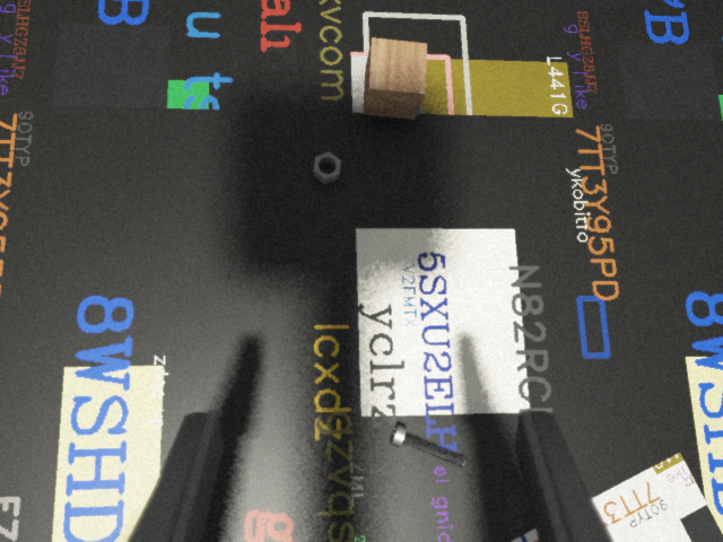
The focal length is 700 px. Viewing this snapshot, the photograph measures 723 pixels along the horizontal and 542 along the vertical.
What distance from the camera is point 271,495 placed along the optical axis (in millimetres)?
236

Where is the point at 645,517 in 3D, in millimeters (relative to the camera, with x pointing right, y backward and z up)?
(100, -247, -87)

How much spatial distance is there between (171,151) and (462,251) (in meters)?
0.115

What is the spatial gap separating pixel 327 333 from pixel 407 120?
0.090m

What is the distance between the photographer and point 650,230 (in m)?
0.275

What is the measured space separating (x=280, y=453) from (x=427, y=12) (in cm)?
18.3

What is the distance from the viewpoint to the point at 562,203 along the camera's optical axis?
27.3 centimetres

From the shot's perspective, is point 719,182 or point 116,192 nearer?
point 116,192

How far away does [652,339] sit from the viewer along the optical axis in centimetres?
26.4

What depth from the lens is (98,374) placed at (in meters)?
0.239

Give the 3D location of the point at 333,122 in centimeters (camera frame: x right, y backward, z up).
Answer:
(-1.1, -27.1, 5.7)

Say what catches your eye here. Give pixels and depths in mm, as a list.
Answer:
- cube (394, 78): 255 mm
- nut (330, 159): 264 mm
- bolt (424, 446): 240 mm

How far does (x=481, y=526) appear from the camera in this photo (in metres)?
0.241

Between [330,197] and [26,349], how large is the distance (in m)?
0.119

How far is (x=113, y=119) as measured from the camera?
0.859 ft

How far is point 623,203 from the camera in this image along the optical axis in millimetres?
276

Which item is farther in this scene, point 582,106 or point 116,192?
point 582,106
